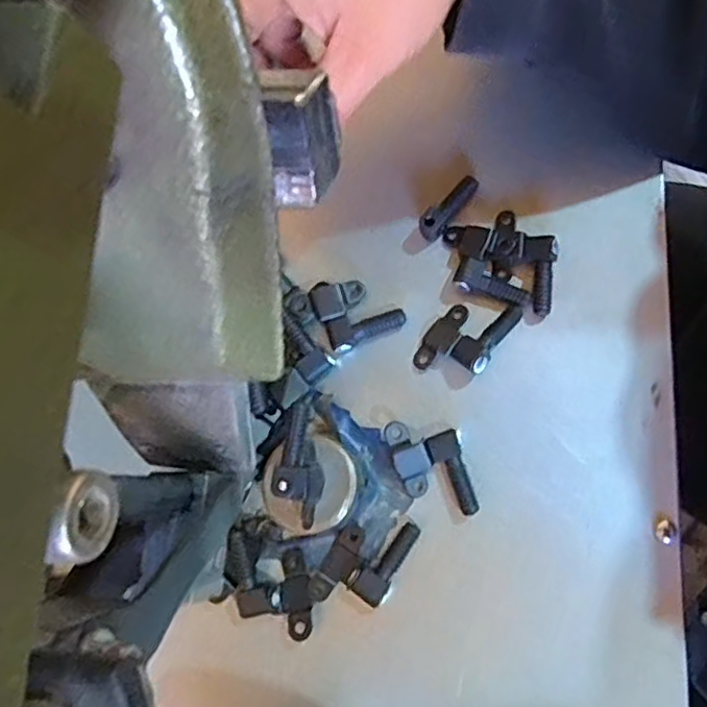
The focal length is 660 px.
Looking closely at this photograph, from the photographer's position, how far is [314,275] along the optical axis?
0.315m

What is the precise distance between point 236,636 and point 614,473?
0.570 feet

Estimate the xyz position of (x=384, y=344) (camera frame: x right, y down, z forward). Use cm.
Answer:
(1.4, -0.5, 30.0)

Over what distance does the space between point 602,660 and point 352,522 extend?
0.378ft

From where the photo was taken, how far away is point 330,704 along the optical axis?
28.5 cm

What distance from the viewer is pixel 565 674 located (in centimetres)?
26.6

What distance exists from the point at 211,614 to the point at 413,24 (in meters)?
0.249

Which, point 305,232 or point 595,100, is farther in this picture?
point 305,232

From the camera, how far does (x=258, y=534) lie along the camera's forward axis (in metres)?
0.301

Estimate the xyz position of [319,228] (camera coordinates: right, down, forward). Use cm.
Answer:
(-1.6, -6.1, 31.9)

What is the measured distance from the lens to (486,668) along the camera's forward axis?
27.2 cm

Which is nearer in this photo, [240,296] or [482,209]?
[240,296]

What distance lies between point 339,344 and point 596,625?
15.9cm

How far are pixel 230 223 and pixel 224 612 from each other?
0.740ft

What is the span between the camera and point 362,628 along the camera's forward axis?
284 millimetres

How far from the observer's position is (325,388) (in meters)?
0.302

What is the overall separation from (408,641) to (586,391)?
0.128 m

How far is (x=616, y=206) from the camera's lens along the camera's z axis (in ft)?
0.955

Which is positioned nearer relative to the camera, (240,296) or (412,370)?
(240,296)

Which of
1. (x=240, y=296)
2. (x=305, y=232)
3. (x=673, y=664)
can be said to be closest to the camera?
(x=240, y=296)

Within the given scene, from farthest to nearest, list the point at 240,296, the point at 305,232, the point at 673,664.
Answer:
the point at 305,232 → the point at 673,664 → the point at 240,296

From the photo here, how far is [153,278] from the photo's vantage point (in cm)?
12.0

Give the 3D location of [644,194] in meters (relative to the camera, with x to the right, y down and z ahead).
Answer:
(0.136, -0.074, 0.288)
